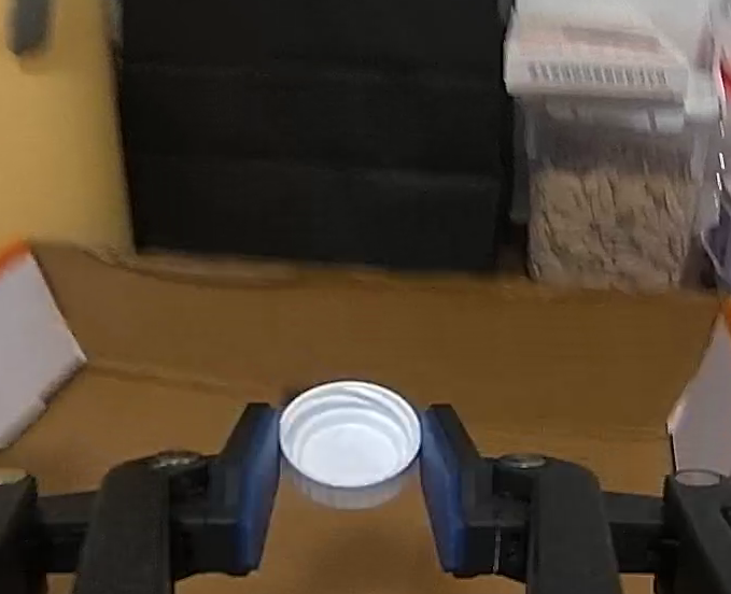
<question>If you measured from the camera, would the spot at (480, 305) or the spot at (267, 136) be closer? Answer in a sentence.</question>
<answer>Comparing how far the spot at (480, 305) and the spot at (267, 136) are from the camera, the nearer is the spot at (480, 305).</answer>
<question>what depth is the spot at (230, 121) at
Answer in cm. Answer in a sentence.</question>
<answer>In this image, the depth of the spot at (230, 121) is roughly 49.6 centimeters.</answer>
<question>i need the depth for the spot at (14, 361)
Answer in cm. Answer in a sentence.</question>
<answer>The estimated depth of the spot at (14, 361) from the camera is 34.5 centimeters.</answer>
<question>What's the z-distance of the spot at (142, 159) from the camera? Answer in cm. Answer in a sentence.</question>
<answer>The spot at (142, 159) lies at roughly 52.3 centimeters from the camera.</answer>
